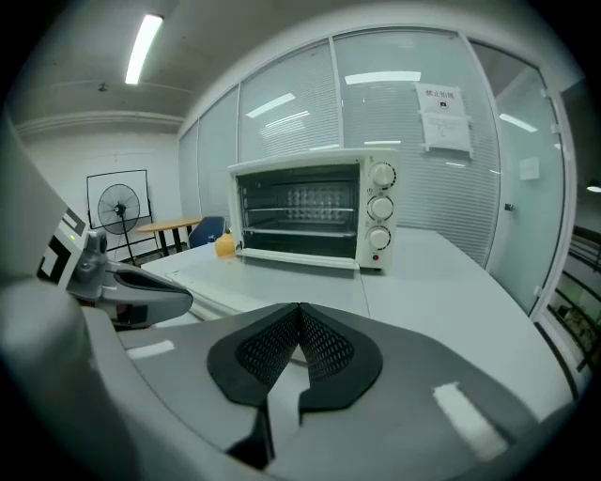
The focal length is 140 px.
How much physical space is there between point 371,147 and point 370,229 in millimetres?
769

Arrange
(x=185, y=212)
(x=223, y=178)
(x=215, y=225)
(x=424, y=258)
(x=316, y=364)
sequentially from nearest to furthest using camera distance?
(x=316, y=364) < (x=424, y=258) < (x=215, y=225) < (x=223, y=178) < (x=185, y=212)

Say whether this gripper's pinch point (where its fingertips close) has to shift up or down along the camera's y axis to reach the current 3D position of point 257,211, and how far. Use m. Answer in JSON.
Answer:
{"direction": "up", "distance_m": 0.129}

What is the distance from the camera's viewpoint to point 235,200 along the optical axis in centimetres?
36.3

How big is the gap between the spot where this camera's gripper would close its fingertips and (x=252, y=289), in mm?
171

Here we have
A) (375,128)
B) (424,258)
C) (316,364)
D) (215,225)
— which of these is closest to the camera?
(316,364)

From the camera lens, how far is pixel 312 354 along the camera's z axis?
0.259 ft

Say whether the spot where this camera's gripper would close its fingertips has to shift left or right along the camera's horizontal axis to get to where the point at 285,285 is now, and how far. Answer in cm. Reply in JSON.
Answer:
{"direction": "left", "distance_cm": 2.4}

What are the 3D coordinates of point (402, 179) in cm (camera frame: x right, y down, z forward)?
(60.4, -32.9, 70.5)

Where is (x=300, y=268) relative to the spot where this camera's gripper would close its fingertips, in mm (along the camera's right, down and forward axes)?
(4, 28, 230)

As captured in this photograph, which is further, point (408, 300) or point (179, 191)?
point (179, 191)

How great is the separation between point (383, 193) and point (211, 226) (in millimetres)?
1175

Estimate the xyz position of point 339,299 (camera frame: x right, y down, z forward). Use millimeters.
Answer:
(65, 108, 221)

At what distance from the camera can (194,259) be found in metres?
0.390

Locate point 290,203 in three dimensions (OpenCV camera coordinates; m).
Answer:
(-0.042, -0.128, 0.561)

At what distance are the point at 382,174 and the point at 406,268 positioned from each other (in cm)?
24.7

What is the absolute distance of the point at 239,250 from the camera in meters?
0.393

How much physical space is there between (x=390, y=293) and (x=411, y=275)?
104 mm

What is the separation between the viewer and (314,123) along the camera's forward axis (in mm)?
863

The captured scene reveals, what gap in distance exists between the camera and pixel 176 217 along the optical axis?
2.331 m

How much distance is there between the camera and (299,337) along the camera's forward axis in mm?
96

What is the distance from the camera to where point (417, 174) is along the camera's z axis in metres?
0.652

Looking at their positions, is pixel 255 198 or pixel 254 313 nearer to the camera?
pixel 254 313

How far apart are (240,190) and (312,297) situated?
0.334 meters

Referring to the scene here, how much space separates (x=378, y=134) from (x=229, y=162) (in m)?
1.460

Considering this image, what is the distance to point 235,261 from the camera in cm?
38.0
